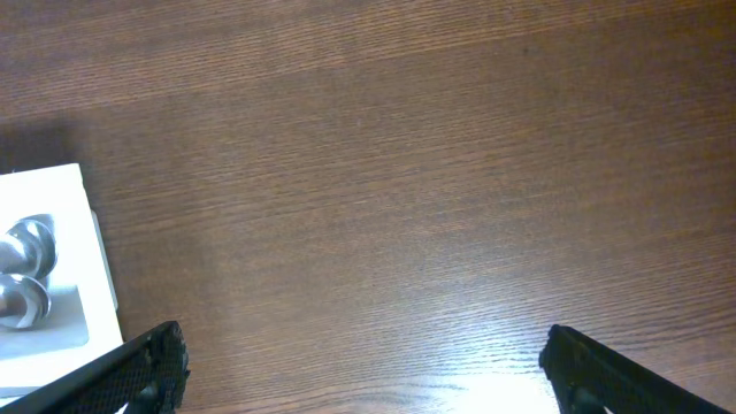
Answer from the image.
(1) The metal utensil at (x=24, y=294) sits on which side of the fingers, left or right?
Solution: Left.
(2) In the direction the gripper is pointing, how far off is the metal utensil at (x=24, y=294)?
Solution: 0.128 m.
